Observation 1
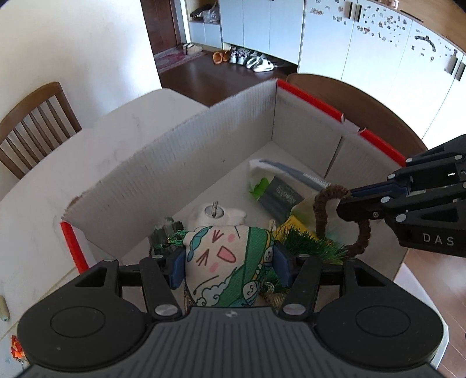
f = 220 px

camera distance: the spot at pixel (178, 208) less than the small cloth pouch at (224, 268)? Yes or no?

No.

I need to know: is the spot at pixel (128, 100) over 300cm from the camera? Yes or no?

No.

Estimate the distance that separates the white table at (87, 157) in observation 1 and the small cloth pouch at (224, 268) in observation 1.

Around 35.3cm, point to point.

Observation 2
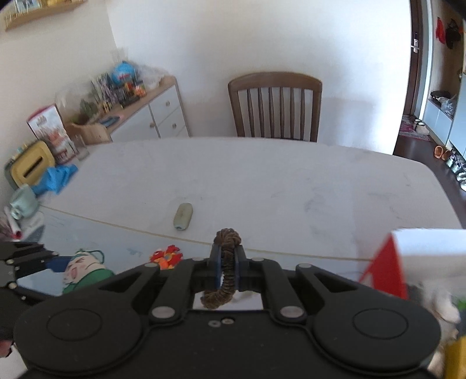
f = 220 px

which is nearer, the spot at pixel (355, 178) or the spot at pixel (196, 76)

Looks like the spot at pixel (355, 178).

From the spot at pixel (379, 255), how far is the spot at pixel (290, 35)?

I get 102.2cm.

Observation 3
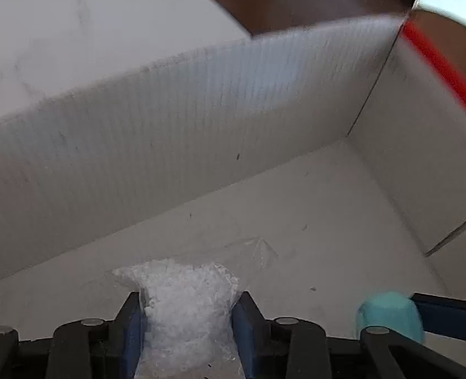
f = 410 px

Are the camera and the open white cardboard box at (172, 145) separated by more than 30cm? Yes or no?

No.

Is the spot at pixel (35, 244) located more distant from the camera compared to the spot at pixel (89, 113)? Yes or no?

Yes.

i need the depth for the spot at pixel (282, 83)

Somewhere near 17.5cm.

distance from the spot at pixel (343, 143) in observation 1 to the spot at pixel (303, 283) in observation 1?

It's about 19.7cm.

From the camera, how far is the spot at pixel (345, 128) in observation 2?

The depth is 106.8cm.

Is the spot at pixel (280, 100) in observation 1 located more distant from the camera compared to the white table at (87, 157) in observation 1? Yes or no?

No.

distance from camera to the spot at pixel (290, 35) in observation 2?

I'd say 81.6cm.

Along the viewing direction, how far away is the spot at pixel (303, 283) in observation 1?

I'd estimate 7.7cm.

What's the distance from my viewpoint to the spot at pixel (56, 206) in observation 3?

Roughly 16.4cm from the viewpoint.

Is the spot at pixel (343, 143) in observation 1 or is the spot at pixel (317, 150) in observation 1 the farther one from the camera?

the spot at pixel (317, 150) in observation 1

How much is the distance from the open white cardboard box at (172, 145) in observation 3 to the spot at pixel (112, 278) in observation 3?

The distance is about 7.9cm.

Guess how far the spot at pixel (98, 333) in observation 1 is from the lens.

It's 4.3cm away.

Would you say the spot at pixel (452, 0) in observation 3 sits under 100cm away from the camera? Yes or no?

No.

